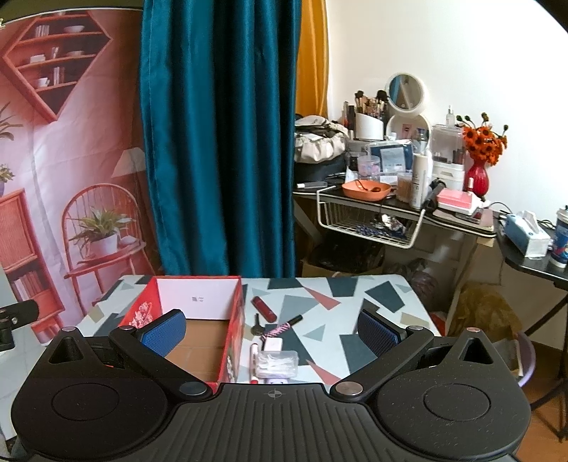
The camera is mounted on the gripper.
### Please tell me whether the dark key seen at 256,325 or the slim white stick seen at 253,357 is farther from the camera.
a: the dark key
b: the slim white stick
a

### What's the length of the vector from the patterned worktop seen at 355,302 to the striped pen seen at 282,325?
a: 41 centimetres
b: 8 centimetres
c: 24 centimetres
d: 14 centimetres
c

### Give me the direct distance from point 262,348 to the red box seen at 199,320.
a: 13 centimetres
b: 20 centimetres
b

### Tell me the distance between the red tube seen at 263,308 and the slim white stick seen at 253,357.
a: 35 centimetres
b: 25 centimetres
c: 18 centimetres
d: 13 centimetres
c

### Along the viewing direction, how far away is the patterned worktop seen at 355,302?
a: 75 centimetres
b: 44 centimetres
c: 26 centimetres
a

